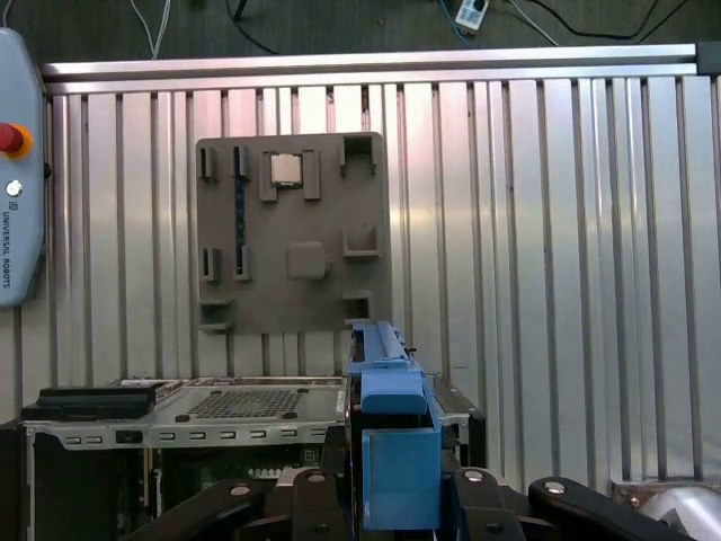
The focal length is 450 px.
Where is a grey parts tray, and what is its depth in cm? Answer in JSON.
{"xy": [294, 248], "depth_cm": 35.4}
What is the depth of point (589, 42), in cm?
136.9
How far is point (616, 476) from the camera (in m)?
0.494
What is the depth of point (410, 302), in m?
0.500
